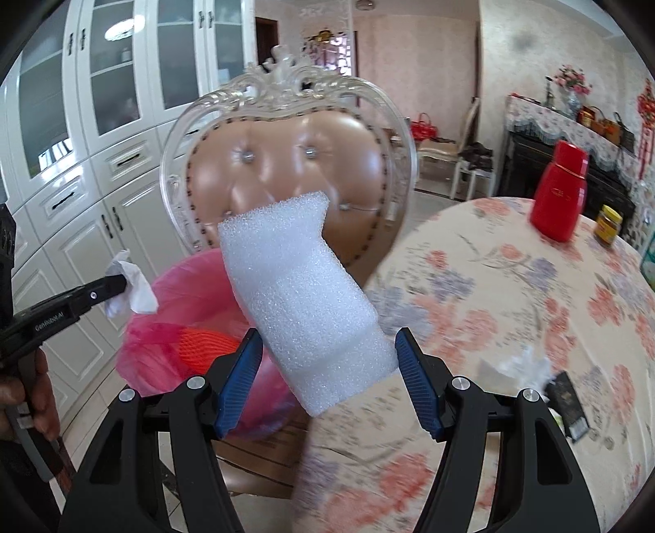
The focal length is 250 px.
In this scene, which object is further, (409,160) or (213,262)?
(409,160)

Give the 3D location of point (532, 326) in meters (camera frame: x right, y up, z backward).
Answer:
(0.285, -0.077, -0.262)

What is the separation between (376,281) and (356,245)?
0.23 m

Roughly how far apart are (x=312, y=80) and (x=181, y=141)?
0.30 m

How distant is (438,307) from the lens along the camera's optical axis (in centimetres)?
30.5

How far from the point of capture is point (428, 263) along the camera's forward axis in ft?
1.22

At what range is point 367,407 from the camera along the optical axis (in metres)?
0.21

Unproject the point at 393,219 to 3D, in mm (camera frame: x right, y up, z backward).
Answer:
(141, 114, -534)

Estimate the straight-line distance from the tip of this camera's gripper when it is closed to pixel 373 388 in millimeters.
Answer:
136

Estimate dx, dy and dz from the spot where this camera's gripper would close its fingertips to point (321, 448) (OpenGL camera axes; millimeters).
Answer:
(-8, -122, -56)

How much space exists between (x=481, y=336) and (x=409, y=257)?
169 mm

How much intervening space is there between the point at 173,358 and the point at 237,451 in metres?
0.18

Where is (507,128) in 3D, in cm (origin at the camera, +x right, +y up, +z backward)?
(158.4, 127.0, -155.9)

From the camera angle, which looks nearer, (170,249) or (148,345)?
(148,345)

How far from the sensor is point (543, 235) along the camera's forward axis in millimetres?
433

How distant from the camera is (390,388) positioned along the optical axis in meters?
0.23

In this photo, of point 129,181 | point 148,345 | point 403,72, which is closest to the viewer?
point 148,345

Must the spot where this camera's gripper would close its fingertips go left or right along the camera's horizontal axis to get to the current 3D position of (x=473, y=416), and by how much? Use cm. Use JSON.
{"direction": "right", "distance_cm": 4.0}

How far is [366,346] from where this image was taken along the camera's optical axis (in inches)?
4.18

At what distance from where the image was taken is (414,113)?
123.91 inches

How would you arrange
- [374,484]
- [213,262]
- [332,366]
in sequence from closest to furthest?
1. [332,366]
2. [374,484]
3. [213,262]

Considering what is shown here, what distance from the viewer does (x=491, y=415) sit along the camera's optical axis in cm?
5.8

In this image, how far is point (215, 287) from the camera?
0.38 meters

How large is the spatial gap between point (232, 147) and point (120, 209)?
0.90 meters

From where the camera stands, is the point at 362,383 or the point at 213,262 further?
the point at 213,262

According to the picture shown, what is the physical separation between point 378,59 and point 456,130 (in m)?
1.63

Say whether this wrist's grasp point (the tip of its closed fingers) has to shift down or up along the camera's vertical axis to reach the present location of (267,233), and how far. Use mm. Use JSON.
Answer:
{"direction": "up", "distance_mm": 53}
